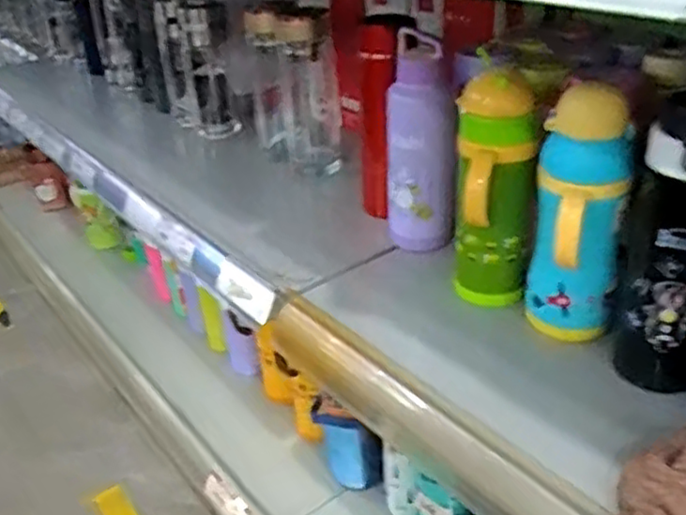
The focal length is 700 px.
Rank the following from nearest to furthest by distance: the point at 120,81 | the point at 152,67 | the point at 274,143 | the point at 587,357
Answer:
the point at 587,357
the point at 274,143
the point at 152,67
the point at 120,81

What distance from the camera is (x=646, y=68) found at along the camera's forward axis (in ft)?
1.990

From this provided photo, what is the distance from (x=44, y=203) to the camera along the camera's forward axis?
4.898 feet

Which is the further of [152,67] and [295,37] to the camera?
[152,67]

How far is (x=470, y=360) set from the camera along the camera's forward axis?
751mm

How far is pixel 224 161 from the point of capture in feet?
3.749

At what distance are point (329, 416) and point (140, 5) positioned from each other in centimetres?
78.5

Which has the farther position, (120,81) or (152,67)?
(120,81)

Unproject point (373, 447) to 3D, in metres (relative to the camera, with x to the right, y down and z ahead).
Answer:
(0.034, 0.215, 0.788)

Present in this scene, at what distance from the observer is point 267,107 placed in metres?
1.006

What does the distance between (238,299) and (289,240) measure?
24.3 cm

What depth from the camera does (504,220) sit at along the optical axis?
60.6cm

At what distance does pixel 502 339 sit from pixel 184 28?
639mm

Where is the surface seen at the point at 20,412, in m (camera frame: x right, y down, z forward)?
(-0.526, 0.252, 1.130)

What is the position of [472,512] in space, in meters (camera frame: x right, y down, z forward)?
(0.125, 0.246, 0.675)

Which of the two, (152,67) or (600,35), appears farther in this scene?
(152,67)

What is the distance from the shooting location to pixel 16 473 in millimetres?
1040

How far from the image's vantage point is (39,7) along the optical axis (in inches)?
63.16

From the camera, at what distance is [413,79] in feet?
2.145

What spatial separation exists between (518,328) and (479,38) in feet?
1.054

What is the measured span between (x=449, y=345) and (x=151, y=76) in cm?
81.7

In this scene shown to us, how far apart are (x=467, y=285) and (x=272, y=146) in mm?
413

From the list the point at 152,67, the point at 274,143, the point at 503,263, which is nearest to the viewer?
the point at 503,263
